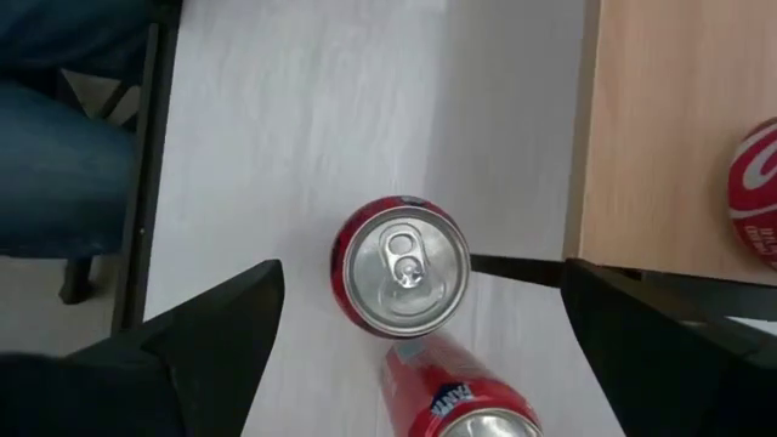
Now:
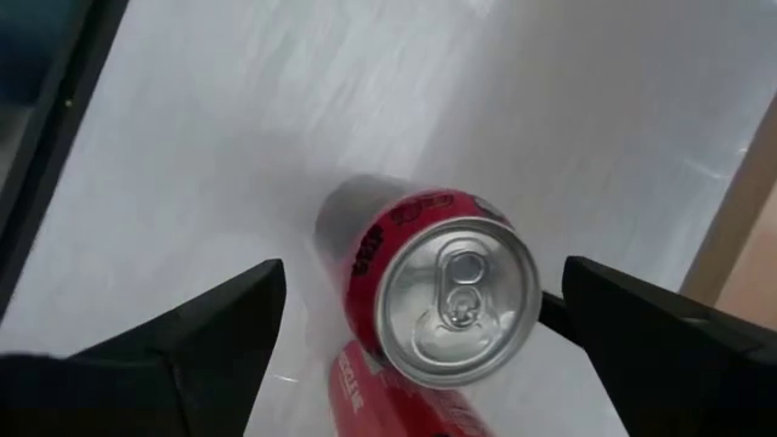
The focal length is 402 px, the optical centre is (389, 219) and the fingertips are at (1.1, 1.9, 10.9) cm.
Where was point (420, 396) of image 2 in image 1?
[431, 362]
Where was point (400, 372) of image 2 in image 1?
[382, 331]
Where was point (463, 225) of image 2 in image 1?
[391, 216]
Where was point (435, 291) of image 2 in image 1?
[385, 267]
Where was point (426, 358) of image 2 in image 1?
[397, 316]
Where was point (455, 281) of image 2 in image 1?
[397, 255]
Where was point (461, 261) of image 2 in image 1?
[397, 240]
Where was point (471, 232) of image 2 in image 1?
[401, 219]
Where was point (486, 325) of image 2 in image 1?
[434, 282]
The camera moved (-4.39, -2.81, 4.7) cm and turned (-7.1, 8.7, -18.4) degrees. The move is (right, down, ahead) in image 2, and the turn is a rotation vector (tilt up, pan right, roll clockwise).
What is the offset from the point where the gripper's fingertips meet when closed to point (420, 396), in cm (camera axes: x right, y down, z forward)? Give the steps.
In image 1: (431, 362)
Lens distortion: small
With the camera's turn undone = (431, 362) rotated by (7.1, -8.7, 18.4) degrees = (332, 305)
Parallax in y = 305 - 396 = -91 px
Pixels from centre = 305 - 219 = 86 px
Depth = (focal length * move down - pixels from centre * move ahead) / parallax = (402 * (-2.81) - 86 * 4.7) / (-91) = (-1129.62 - 404.2) / (-91) = -1533.82 / (-91) = 16.9 cm
Right of the camera = (x - centre x) * depth / focal length = (420 - 389) * 16.9 / 402 = 1.3 cm
Down from the camera = (y - centre y) * depth / focal length = (396 - 219) * 16.9 / 402 = 7.4 cm
Offset = (right, down, depth) - fingertips = (1.3, 7.4, 16.9) - (1.1, 1.9, 10.9) = (0.2, 5.5, 6.0) cm
Would closing now pinch that exact spot? no
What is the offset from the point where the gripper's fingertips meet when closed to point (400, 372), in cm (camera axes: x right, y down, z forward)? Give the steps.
In image 1: (382, 331)
Lens distortion: small
With the camera's turn undone = (382, 331) rotated by (7.1, -8.7, 18.4) degrees = (295, 264)
Parallax in y = 264 - 372 = -108 px
Pixels from centre = 264 - 219 = 45 px
Depth = (focal length * move down - pixels from centre * move ahead) / parallax = (402 * (-2.81) - 45 * 4.7) / (-108) = (-1129.62 - 211.5) / (-108) = -1341.12 / (-108) = 12.4 cm
Right of the camera = (x - centre x) * depth / focal length = (400 - 389) * 12.4 / 402 = 0.3 cm
Down from the camera = (y - centre y) * depth / focal length = (372 - 219) * 12.4 / 402 = 4.7 cm
Offset = (right, down, depth) - fingertips = (0.3, 4.7, 12.4) - (1.1, 1.9, 10.9) = (-0.8, 2.8, 1.5) cm
Would closing now pinch that exact spot? no
